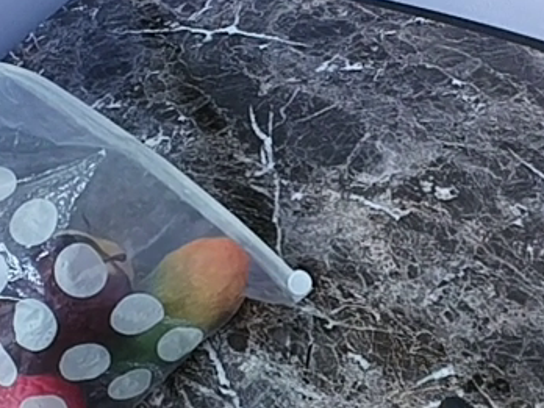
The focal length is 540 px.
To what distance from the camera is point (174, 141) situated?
47.9cm

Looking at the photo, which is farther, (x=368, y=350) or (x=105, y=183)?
(x=368, y=350)

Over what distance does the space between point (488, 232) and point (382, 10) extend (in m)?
0.267

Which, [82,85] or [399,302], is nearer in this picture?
[399,302]

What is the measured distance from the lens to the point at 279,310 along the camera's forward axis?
352 millimetres

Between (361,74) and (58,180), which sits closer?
(58,180)

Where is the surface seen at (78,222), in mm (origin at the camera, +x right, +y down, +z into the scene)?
(-105, 11, 279)

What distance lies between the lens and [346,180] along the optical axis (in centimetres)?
39.7

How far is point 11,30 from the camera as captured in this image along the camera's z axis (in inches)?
29.30

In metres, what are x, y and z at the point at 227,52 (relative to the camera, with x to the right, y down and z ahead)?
(-0.044, -0.155, 0.532)

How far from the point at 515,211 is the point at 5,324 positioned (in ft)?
1.063

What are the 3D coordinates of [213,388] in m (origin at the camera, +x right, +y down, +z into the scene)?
(-0.035, 0.119, 0.331)

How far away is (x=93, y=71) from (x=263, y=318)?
15.43 inches

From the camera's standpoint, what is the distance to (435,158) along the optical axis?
384mm

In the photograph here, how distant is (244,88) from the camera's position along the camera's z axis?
0.491 meters

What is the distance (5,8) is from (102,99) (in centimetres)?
33.9

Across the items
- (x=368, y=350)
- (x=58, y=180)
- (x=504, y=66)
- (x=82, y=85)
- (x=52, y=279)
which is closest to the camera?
(x=52, y=279)

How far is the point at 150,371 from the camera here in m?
0.313

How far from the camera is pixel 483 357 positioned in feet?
0.963

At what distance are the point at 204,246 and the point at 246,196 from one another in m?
0.104

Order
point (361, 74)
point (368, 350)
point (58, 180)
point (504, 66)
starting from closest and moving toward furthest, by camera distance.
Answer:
point (58, 180), point (368, 350), point (504, 66), point (361, 74)

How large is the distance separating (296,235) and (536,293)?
0.560 ft

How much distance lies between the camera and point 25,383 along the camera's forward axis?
0.268m
